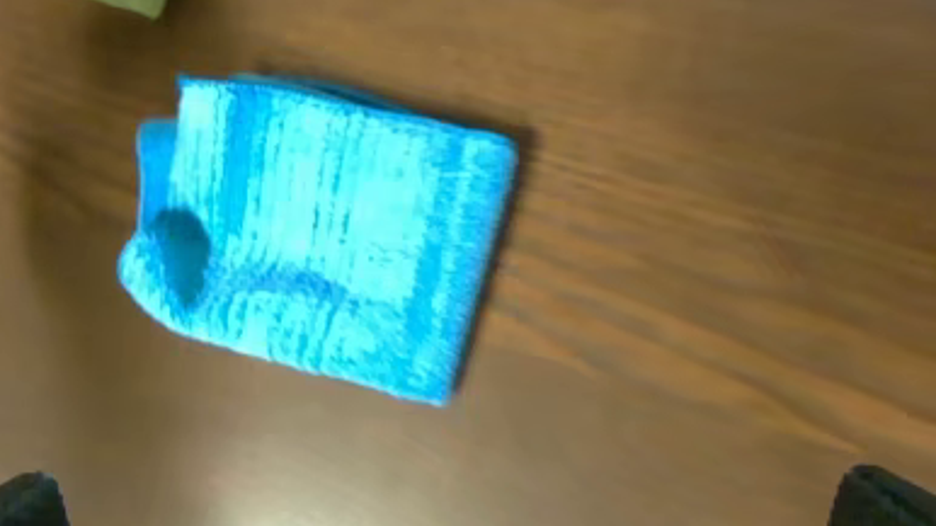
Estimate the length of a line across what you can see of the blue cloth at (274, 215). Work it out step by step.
Physical size ~ 16.4 cm
Edge pixels: (141, 178), (484, 274)
Apparent size = sqrt((484 - 141)**2 + (274 - 178)**2) = 356 px
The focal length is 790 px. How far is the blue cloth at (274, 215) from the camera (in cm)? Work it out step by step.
Distance from the camera = focal length * physical size / apparent size = 790 * 16.4 / 356 = 36.4 cm
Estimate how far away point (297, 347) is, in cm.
33.5
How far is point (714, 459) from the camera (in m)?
0.318
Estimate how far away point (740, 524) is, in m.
0.311
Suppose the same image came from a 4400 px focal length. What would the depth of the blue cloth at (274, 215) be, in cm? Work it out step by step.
Distance from the camera = focal length * physical size / apparent size = 4400 * 16.4 / 356 = 202.7 cm
